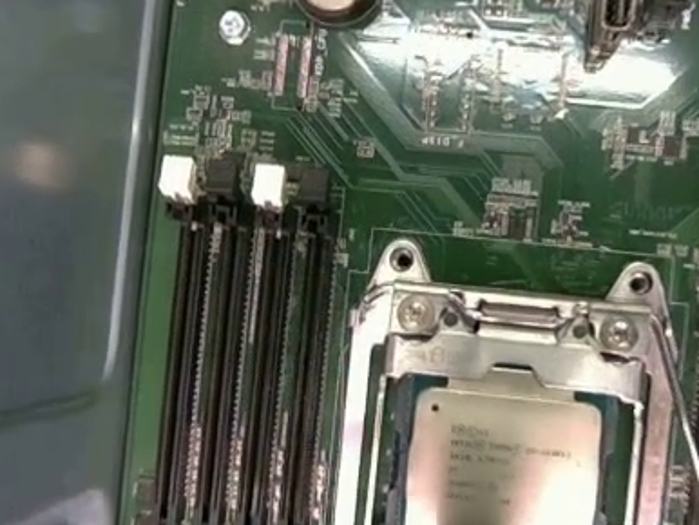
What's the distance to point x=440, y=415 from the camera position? 158mm, roughly.
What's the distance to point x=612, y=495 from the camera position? 157mm, roughly.
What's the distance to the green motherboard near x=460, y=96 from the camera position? 171mm, roughly.
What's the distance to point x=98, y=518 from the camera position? 172mm, roughly.
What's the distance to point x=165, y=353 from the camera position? 175mm, roughly.
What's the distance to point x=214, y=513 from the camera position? 170mm, roughly.
